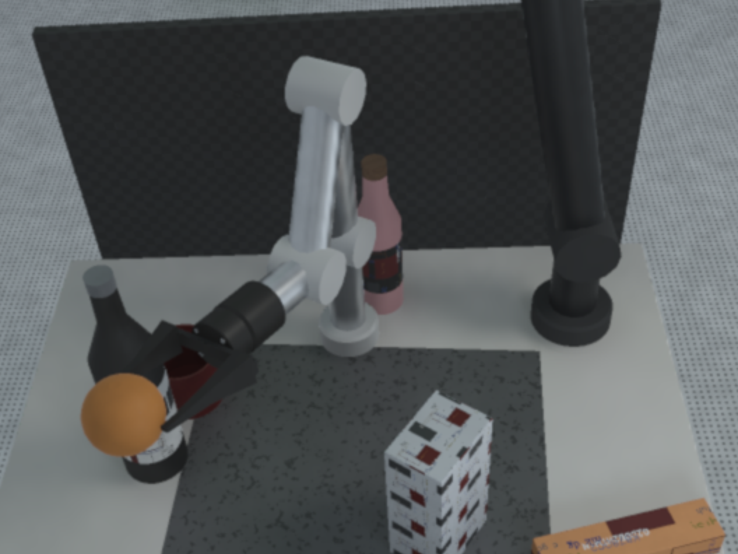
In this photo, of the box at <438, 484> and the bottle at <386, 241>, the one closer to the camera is the box.
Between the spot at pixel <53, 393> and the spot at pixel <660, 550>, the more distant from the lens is the spot at pixel <53, 393>.
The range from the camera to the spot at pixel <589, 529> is 107.0 cm.
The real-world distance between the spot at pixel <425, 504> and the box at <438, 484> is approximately 4.7 cm.
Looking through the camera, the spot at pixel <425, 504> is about 99.0 cm away.
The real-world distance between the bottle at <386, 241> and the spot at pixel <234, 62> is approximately 34.7 cm.
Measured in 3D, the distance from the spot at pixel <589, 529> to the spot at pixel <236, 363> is 41.8 cm.
